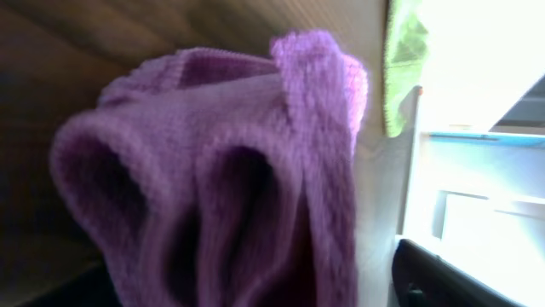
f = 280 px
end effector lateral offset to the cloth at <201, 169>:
13 mm left
